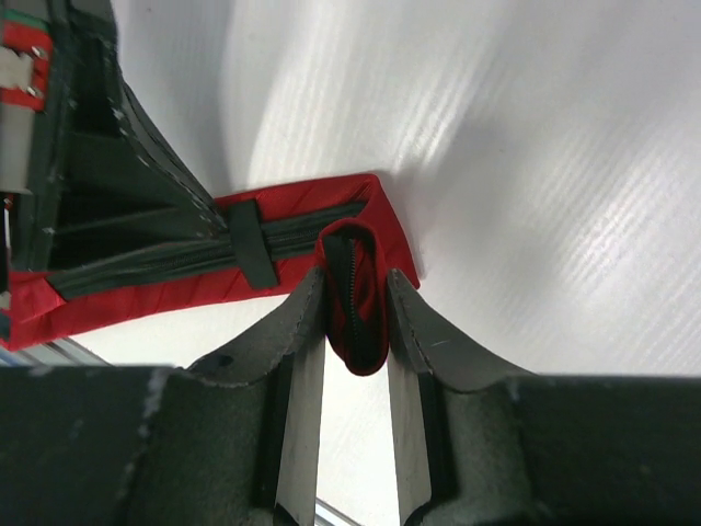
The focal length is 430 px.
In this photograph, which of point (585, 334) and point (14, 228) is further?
point (585, 334)

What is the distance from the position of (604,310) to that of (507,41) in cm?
12.4

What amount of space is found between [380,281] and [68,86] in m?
0.112

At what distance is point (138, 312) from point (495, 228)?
0.738 feet

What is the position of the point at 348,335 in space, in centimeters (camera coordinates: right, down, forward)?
(-0.3, 2.5, 13.5)

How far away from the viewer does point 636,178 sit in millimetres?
171

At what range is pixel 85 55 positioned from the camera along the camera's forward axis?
12.5 centimetres

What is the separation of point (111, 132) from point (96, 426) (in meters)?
0.140

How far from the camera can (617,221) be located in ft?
0.583

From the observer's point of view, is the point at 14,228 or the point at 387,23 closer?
the point at 14,228

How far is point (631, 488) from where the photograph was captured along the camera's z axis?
0.119 feet

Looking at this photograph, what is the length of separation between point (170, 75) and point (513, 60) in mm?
177

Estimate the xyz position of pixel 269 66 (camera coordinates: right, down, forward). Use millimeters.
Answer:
(-45, -95, 209)

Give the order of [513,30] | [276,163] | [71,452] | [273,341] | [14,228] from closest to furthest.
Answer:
[71,452], [273,341], [14,228], [513,30], [276,163]

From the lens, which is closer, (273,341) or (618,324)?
(273,341)

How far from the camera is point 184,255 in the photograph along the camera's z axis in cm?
24.2

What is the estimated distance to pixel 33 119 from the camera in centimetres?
12.3

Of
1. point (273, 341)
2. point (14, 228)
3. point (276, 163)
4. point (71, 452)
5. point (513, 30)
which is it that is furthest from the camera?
point (276, 163)

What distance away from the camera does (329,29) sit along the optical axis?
0.195 metres

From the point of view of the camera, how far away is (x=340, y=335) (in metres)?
0.138

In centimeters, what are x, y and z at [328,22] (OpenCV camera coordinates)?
(-1.5, -10.8, 19.5)

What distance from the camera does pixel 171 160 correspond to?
0.188m

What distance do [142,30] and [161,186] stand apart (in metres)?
0.109
